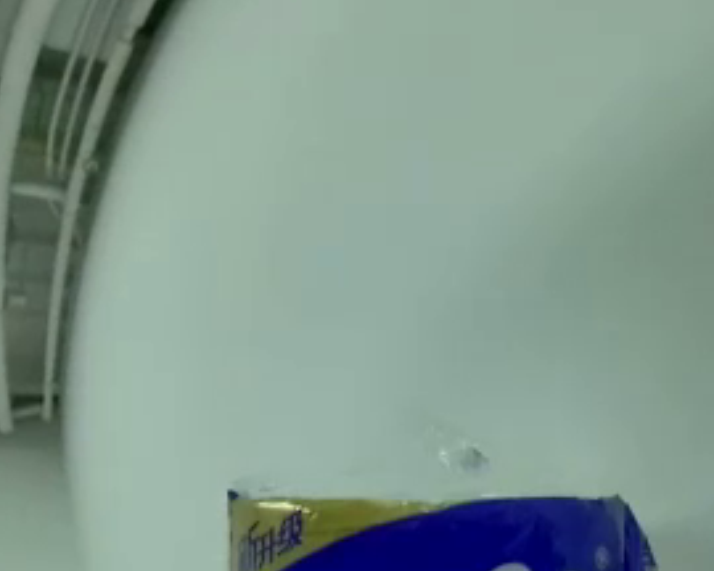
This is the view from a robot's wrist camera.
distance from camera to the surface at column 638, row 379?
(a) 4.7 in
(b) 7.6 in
a
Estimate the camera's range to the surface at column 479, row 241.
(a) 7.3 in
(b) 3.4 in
a
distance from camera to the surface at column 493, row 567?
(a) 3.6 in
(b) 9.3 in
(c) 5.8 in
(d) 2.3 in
d
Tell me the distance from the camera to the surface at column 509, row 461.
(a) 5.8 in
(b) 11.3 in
a
